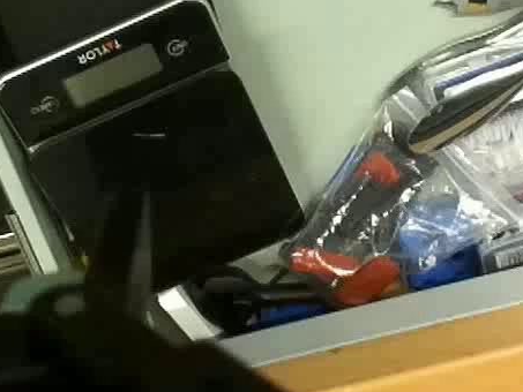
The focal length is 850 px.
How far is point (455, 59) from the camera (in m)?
0.564
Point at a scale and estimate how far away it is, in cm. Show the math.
Position in the image: (129, 112)
Edges: (48, 199), (253, 107)
Size in pixels = sqrt((253 - 48)^2 + (199 - 107)^2) = 225 px
Physical size: about 15.0 cm
Depth = focal length * physical size / size in pixels = 850 * 15.0 / 225 = 56.7 cm
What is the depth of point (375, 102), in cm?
59.2
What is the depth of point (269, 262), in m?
0.629
